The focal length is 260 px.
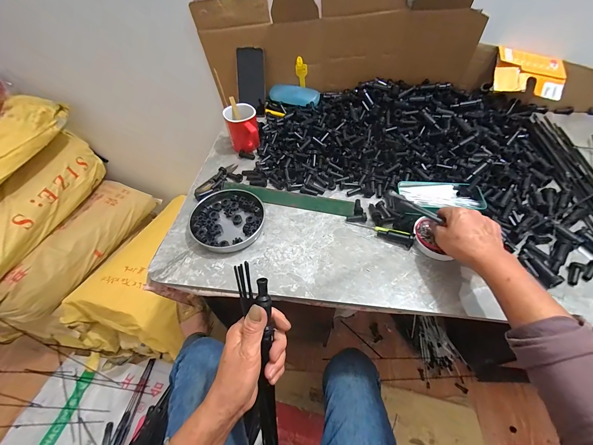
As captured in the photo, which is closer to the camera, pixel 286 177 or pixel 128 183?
pixel 286 177

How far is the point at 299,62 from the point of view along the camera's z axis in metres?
0.72

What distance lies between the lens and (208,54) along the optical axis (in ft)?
2.43

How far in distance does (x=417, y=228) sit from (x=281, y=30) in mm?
599

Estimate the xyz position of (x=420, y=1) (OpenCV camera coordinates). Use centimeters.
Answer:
(27.4, -48.6, 56.9)

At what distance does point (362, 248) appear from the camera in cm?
46.8

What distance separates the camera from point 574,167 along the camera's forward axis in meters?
0.57

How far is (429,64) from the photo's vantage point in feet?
2.21

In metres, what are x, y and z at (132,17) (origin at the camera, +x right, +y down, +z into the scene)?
(-0.814, -1.018, 1.282)

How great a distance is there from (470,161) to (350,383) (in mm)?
538

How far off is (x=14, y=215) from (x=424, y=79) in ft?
4.22

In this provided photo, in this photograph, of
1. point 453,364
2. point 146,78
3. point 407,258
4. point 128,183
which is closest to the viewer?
point 407,258

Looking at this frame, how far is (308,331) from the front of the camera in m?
1.07

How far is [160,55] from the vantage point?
1460mm

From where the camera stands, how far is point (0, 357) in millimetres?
1213

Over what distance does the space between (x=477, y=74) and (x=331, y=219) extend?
1.990 feet

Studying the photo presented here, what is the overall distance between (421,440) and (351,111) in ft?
3.72

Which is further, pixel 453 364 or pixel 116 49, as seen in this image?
pixel 116 49

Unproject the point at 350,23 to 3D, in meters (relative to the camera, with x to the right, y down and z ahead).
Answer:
(0.132, -0.488, 0.634)

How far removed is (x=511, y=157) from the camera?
0.56 meters

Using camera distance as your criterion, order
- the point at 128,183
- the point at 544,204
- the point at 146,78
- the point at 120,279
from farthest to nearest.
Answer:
1. the point at 128,183
2. the point at 146,78
3. the point at 120,279
4. the point at 544,204

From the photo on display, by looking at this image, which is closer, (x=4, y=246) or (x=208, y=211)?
(x=208, y=211)

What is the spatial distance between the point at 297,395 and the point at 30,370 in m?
1.18
